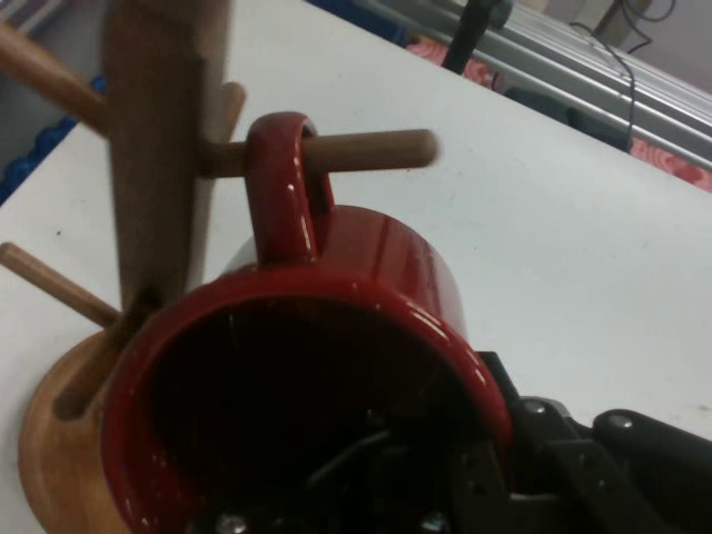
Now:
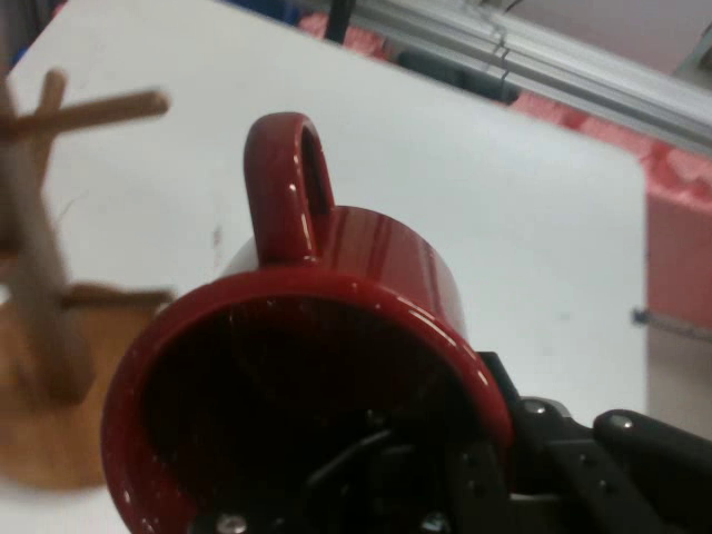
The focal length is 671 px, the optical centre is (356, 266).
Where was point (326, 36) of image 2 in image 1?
[444, 64]
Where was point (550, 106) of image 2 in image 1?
[671, 157]
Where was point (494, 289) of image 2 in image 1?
[633, 365]
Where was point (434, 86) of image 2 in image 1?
[567, 127]
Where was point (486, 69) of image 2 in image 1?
[612, 114]
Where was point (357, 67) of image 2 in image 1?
[484, 100]
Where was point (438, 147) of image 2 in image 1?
[570, 195]
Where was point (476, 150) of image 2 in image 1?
[612, 203]
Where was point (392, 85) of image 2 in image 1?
[521, 122]
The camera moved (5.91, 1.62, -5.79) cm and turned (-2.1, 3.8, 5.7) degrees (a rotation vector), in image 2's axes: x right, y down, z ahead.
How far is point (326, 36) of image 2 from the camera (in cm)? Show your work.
Match in image 1: (444, 64)
Lens distortion: small
Without the rotation = (444, 64) rotated by (2.1, -3.8, -5.7) degrees = (378, 32)
Parallax in x = 378 - 326 = 52 px
Pixels from centre = 378 - 356 = 22 px
Depth = (focal length · move right - pixels from centre · move ahead) / parallax = (671 · 5.91 - 22 · (-5.79)) / 52 = (3965.61 - (-127.38)) / 52 = 4092.99 / 52 = 78.7 cm
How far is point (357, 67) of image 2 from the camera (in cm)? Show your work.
Match in image 1: (484, 100)
Lens distortion: small
Without the rotation = (484, 100) rotated by (2.1, -3.8, -5.7) degrees = (421, 66)
Parallax in x = 421 - 357 = 64 px
Pixels from centre = 421 - 356 = 65 px
Depth = (focal length · move right - pixels from centre · move ahead) / parallax = (671 · 5.91 - 65 · (-5.79)) / 64 = (3965.61 - (-376.35)) / 64 = 4341.96 / 64 = 67.8 cm
